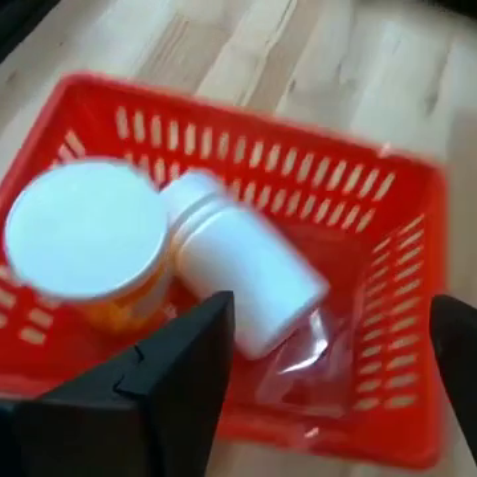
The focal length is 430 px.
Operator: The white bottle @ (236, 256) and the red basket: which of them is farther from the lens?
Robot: The red basket
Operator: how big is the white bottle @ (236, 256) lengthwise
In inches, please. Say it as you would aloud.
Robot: Three inches
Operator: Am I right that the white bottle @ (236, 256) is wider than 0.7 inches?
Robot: Yes
